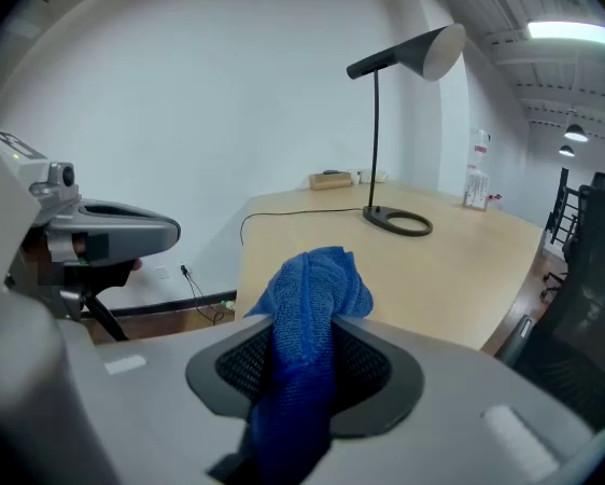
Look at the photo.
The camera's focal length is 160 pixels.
Input: I'm trying to figure out if point column 318, row 368 or point column 345, row 262 is closer to the camera. Which?
Output: Point column 318, row 368
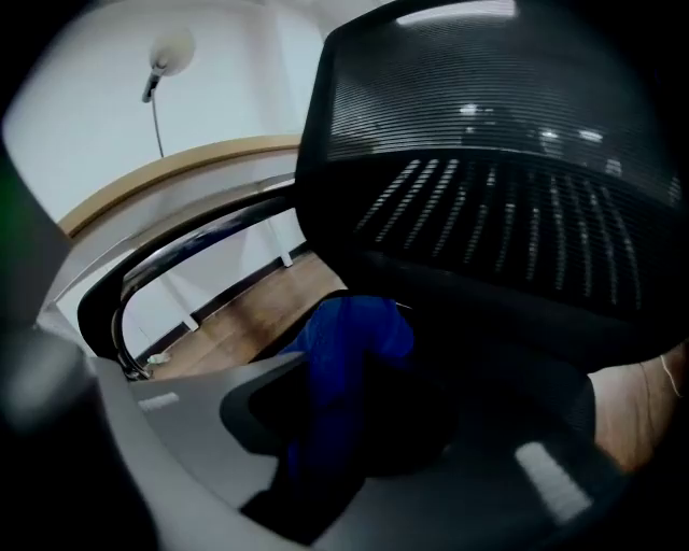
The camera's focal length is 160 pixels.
Input: I'm trying to figure out if point column 373, row 311 or point column 224, row 264 is closer to the camera. Which?
Output: Point column 373, row 311
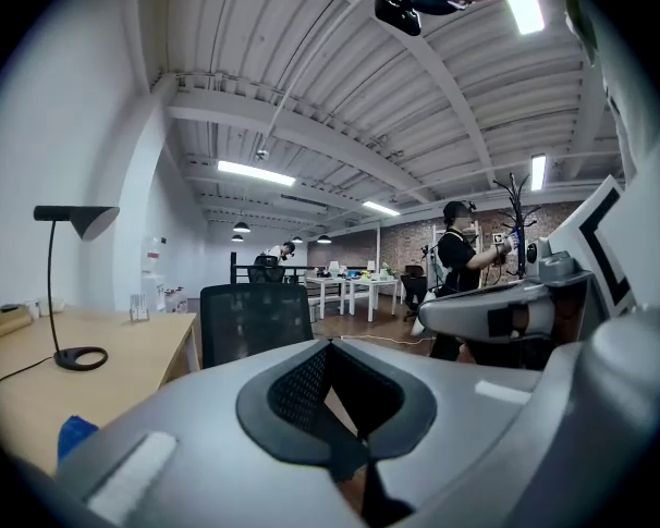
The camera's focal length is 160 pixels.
Input: I'm trying to figure out if point column 401, row 129 or point column 276, row 187 is closer to the camera. Which?
Output: Point column 401, row 129
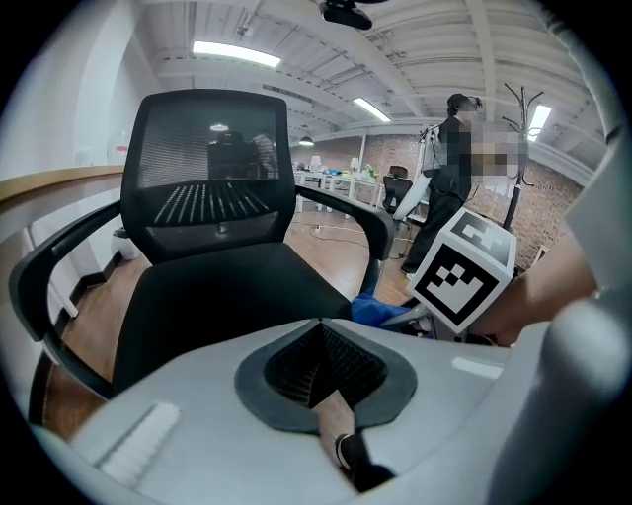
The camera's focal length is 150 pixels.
Input: I'm trying to figure out if point column 243, row 144 or point column 395, row 370 is closer to the camera. Which?
Output: Point column 395, row 370
